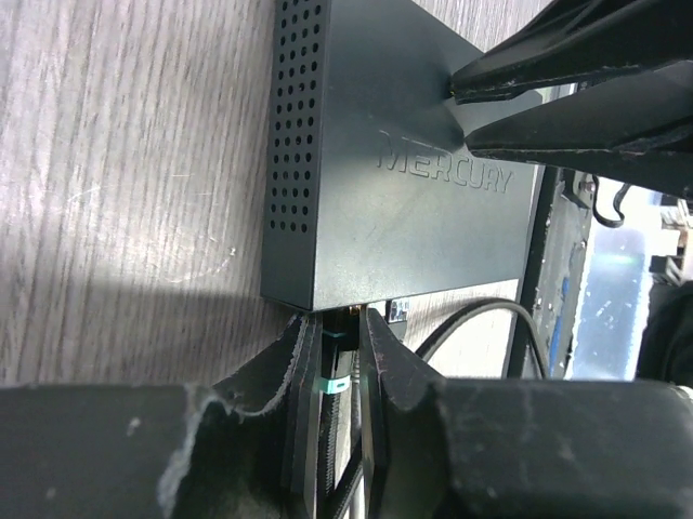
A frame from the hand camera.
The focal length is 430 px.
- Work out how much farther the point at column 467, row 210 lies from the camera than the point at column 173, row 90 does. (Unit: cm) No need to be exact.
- That's about 7 centimetres.
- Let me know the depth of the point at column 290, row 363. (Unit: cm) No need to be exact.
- That's 9 centimetres.
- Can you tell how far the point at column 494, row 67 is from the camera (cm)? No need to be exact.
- Depth: 14 centimetres.
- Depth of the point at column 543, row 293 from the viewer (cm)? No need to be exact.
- About 34 centimetres.
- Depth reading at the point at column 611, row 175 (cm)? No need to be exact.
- About 13 centimetres from the camera.
